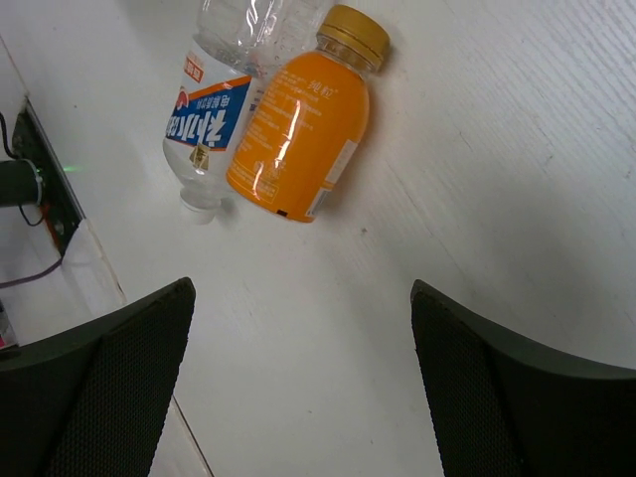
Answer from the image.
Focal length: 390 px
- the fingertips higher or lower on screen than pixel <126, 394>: Higher.
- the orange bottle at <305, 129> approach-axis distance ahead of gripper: 0.10 m.
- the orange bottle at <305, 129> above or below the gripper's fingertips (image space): Above.
